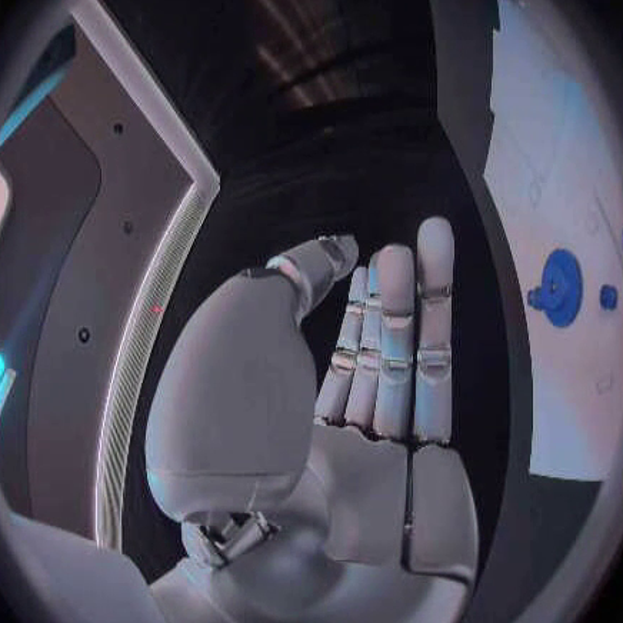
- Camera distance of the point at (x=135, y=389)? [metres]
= 0.927
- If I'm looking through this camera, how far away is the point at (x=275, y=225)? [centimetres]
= 94.4
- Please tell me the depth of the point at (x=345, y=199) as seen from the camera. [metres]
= 0.775
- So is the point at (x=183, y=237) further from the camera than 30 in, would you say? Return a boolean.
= true
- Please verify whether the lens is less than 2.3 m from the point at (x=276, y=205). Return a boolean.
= true
